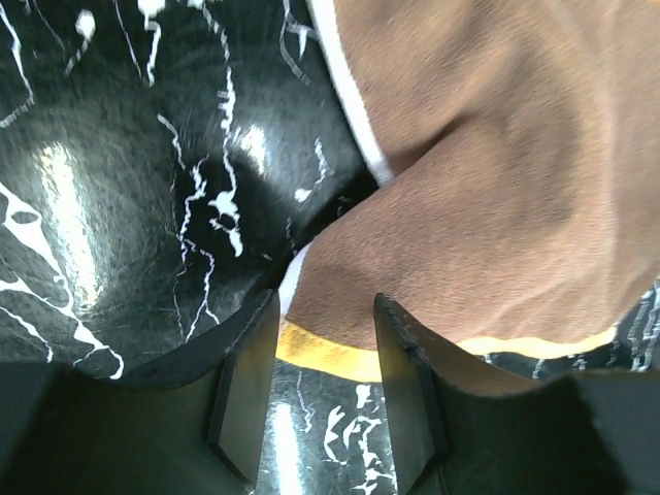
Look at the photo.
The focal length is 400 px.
**Question:** what's the side-to-side gap from the fingers to the cloth at x=502, y=116
Use cm. Roughly is fine. Write numbers in words.
**Answer:** seven centimetres to the right

**Question:** How far past the fingertips, in the pointing direction, is the cloth at x=502, y=116? Use cm. Roughly is fine. Write numbers in words.
**Answer:** seven centimetres

